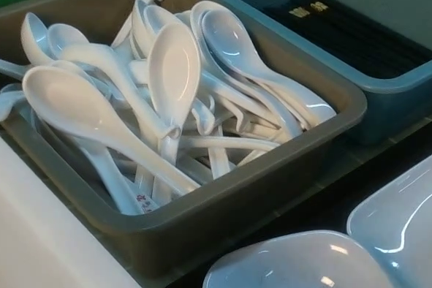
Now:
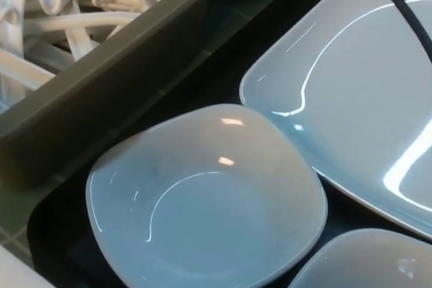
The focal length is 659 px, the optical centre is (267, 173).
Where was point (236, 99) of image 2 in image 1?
[343, 230]
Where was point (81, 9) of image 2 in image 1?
[224, 133]
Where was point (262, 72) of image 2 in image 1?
[372, 208]
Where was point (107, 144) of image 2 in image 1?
[225, 249]
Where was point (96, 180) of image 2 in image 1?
[212, 279]
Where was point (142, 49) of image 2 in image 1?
[274, 174]
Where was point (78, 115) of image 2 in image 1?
[210, 219]
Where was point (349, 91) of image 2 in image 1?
out of view
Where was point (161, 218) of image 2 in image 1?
out of view
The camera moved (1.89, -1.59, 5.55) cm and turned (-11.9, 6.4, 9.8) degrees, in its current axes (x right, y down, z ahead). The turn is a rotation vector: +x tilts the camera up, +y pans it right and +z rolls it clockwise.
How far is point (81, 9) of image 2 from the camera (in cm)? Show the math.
In image 1: (224, 133)
Lens distortion: small
Corrected for the turn = (224, 133) rotated by (11.9, -6.4, -9.8) degrees = (128, 6)
Parallax in x = 128 − 81 = 47 px
Pixels from centre = 128 − 267 = -139 px
Depth = (focal length × move right − pixels from centre × move ahead) / parallax = (659 × 1.89 − (-139) × 5.55) / 47 = (1245.51 − (-771.45)) / 47 = 2016.96 / 47 = 42.9 cm
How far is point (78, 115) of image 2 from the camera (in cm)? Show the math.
In image 1: (210, 219)
Lens distortion: small
Corrected for the turn = (210, 219) rotated by (11.9, -6.4, -9.8) degrees = (131, 97)
Parallax in x = 131 − 78 = 53 px
Pixels from centre = 131 − 267 = -136 px
Depth = (focal length × move right − pixels from centre × move ahead) / parallax = (659 × 1.89 − (-136) × 5.55) / 53 = (1245.51 − (-754.8)) / 53 = 2000.31 / 53 = 37.7 cm
